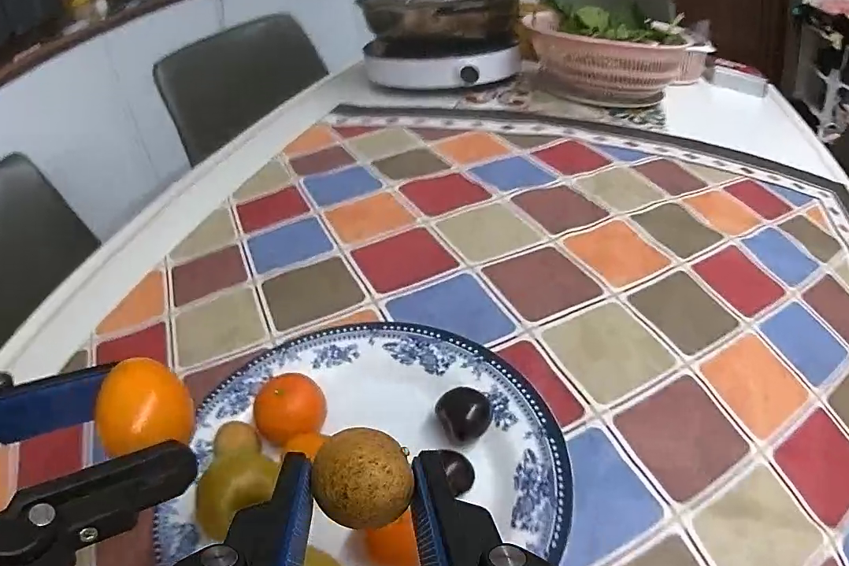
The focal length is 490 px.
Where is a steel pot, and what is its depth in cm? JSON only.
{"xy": [473, 12], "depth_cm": 52.3}
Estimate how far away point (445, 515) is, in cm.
9.2
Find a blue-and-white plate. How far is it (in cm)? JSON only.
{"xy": [382, 375], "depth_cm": 29.0}
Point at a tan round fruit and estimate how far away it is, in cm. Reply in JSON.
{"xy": [360, 477], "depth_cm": 10.8}
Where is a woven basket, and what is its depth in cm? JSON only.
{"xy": [613, 72], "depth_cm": 48.1}
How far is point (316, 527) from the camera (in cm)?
23.2
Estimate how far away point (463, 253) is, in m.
0.370
